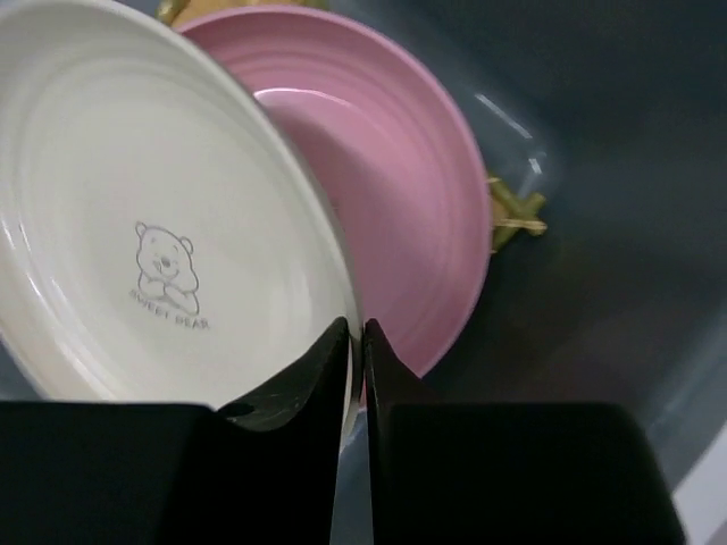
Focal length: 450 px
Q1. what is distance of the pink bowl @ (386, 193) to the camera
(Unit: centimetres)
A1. The depth is 23.6 cm.

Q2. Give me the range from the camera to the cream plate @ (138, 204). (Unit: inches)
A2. I'd estimate 6.6 in.

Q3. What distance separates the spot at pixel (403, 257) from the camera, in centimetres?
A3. Looks like 24.1 cm.

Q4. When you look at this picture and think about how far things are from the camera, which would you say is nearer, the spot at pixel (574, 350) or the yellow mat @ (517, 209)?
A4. That would be the spot at pixel (574, 350).

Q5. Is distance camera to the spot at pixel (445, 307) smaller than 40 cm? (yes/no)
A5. Yes

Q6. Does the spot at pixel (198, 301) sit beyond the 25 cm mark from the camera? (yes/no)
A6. No

